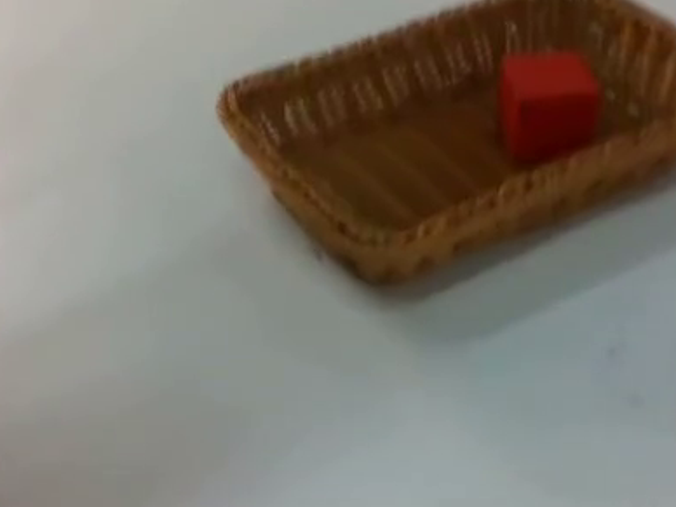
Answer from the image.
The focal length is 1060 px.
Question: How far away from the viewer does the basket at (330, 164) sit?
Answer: Close to 27.4 inches.

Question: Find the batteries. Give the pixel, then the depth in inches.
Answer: I can't tell, because I don't see any batteries.

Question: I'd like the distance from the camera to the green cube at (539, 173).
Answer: I don't see any green cube in this image.

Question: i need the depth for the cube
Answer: Estimated at 25.8 inches.

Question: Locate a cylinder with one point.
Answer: No cylinder in view, so I can't say.

